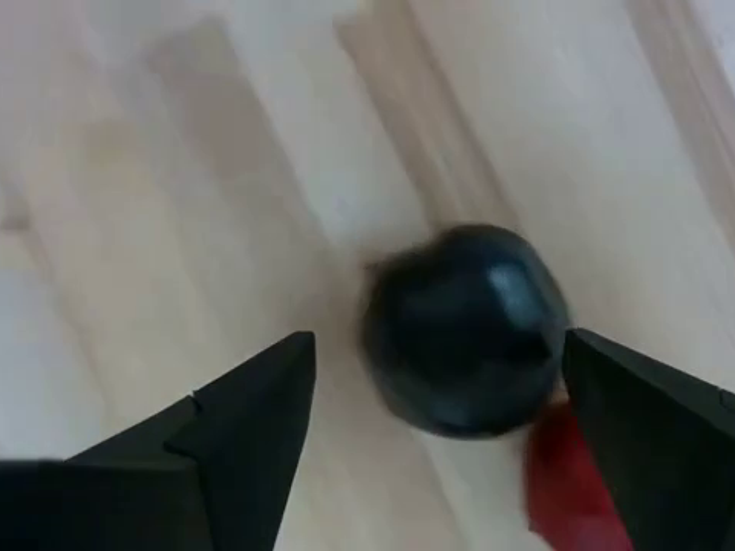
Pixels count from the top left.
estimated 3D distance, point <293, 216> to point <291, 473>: 86 millimeters
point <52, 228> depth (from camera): 170 millimeters
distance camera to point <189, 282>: 165 millimeters
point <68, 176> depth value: 168 millimeters
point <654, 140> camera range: 142 millimeters
